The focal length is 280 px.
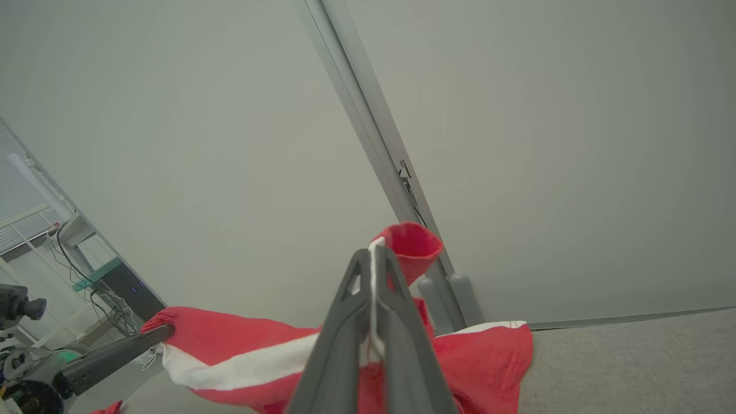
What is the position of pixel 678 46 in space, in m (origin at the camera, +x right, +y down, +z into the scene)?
(0.371, -0.220, 0.313)

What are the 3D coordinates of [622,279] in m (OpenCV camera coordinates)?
(0.436, 0.084, 0.474)

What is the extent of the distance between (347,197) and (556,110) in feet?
1.212

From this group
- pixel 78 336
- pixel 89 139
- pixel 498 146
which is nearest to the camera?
pixel 498 146

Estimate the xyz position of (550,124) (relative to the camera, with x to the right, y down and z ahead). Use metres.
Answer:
(0.260, -0.152, 0.399)

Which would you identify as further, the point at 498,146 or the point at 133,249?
the point at 133,249

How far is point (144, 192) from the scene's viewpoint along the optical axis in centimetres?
74.1

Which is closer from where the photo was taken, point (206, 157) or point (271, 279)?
point (206, 157)

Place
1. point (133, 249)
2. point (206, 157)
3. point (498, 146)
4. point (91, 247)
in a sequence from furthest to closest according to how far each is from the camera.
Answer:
point (91, 247) > point (133, 249) > point (206, 157) > point (498, 146)

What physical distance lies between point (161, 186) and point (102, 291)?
4.623 feet

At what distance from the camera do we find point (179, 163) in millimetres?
657

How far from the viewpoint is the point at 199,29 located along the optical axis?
489 mm

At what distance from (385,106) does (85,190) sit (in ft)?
3.074

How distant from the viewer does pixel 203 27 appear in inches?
19.12

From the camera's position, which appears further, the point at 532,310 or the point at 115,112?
the point at 115,112

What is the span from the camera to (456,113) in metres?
0.433

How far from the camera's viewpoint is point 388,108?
46.6cm

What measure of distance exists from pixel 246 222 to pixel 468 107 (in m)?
0.547

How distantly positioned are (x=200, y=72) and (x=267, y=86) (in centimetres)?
14.5

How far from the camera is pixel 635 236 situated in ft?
1.421

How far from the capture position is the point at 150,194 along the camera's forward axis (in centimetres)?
73.9

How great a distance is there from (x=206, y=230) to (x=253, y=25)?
0.505 m

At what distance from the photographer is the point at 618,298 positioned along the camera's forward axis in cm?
49.3
